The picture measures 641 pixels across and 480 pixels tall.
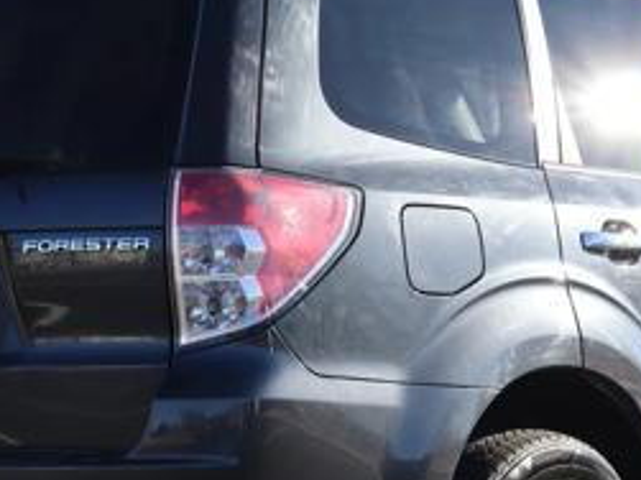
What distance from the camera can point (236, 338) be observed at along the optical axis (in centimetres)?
408

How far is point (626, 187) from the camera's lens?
4991 millimetres

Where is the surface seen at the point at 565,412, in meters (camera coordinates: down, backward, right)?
(0.41, -4.88, 0.58)

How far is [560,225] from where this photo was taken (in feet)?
15.5

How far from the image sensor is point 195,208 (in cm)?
410

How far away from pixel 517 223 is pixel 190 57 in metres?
0.84

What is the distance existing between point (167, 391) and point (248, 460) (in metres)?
0.21

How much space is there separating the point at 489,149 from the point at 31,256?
1.12 metres

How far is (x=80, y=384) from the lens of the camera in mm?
4135

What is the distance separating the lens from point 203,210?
13.5 feet

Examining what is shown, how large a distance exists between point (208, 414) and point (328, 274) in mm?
390

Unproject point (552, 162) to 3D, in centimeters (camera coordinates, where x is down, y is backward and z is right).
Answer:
(-18, -485, 55)

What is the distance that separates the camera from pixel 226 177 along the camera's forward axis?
4.14m

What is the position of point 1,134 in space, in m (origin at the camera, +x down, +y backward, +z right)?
(-0.23, -4.43, -0.68)

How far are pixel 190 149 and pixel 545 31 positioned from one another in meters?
1.24

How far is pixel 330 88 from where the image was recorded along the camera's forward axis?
4426 mm

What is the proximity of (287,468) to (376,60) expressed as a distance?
1.02 metres

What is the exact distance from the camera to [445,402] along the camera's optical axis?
4315 mm
